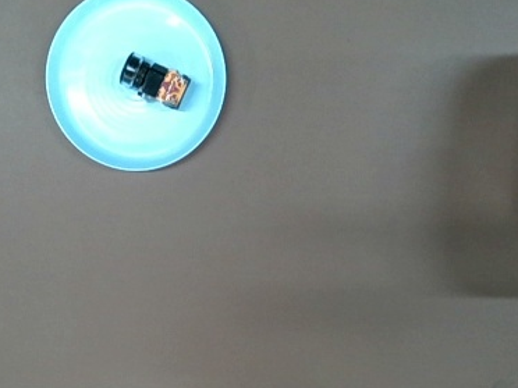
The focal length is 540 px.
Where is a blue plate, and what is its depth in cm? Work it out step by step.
Location: (121, 130)
Endpoints: (46, 77), (226, 77)
Apparent size = 226 - 46 = 180 px
True size ≈ 18.5 cm
Depth = focal length · true size / apparent size = 540 · 18.5 / 180 = 55.5 cm
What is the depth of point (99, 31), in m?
0.554
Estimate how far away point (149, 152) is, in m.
0.575
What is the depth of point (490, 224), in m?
0.582
